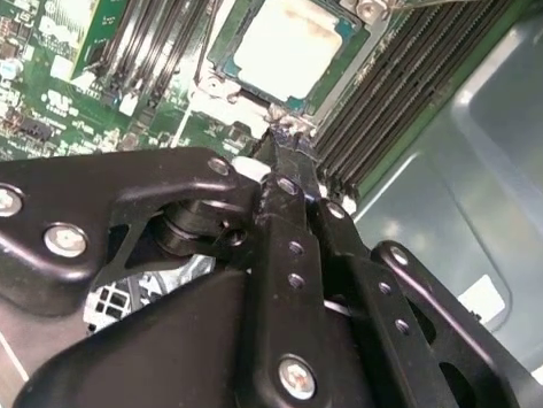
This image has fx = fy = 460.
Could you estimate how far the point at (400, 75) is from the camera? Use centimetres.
23.3 centimetres

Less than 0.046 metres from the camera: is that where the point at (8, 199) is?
Nope

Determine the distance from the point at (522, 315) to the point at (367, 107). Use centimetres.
12.7 centimetres

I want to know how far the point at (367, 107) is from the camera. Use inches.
9.6 inches

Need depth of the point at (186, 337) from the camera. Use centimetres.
6.8 centimetres

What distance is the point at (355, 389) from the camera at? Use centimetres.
7.6 centimetres

